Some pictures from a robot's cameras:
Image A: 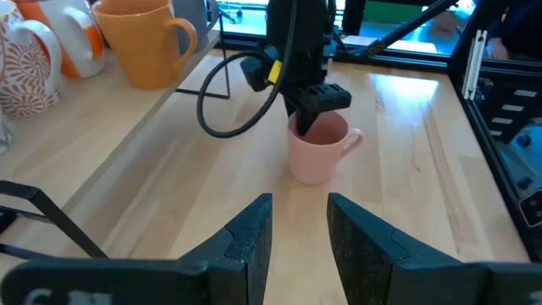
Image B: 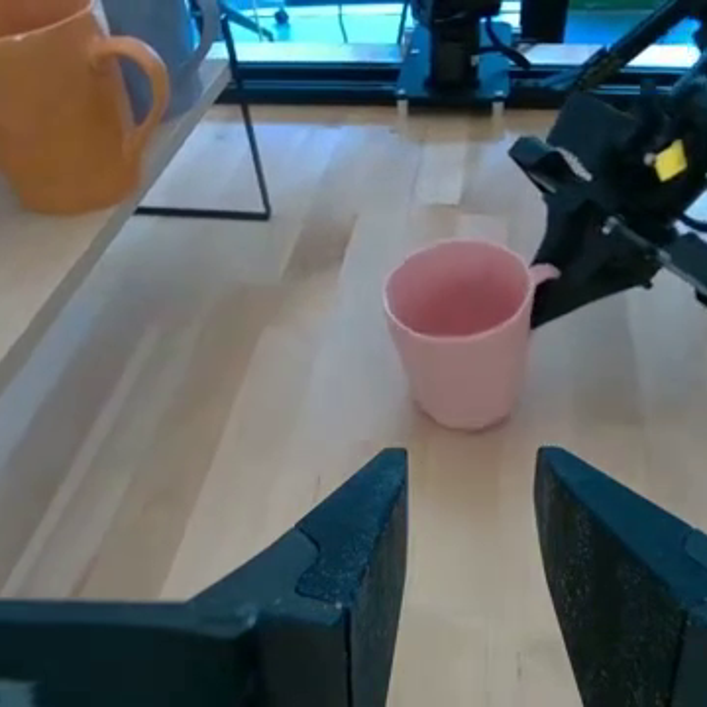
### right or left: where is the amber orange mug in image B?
left

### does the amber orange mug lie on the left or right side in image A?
left

